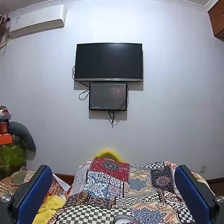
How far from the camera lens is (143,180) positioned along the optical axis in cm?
85.2

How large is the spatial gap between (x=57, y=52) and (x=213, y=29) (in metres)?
2.104

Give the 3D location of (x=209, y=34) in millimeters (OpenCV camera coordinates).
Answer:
(1323, -1102, 1586)

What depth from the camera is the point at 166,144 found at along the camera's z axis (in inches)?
64.24

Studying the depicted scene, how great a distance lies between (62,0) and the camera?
5.364 ft

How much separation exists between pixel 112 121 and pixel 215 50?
5.521ft

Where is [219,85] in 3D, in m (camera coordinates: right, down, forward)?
(1.370, -0.370, 1.590)

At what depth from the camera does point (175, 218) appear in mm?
398

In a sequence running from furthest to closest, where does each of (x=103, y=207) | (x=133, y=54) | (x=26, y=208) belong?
1. (x=133, y=54)
2. (x=103, y=207)
3. (x=26, y=208)

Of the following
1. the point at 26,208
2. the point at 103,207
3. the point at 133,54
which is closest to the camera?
the point at 26,208

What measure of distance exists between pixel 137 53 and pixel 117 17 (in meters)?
0.578

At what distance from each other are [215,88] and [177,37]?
780mm

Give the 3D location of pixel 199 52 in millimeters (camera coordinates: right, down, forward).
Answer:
(1101, -773, 1597)

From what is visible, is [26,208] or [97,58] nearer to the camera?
[26,208]

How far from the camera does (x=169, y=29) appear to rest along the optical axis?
1.610m

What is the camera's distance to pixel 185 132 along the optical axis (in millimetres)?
1619

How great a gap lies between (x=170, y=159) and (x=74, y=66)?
1.539 meters

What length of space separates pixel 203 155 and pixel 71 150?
162.6 centimetres

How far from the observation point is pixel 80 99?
1.660 meters

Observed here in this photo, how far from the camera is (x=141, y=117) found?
1636mm

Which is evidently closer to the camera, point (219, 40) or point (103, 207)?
point (103, 207)

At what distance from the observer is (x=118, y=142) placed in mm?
1652

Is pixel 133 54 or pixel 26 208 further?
pixel 133 54
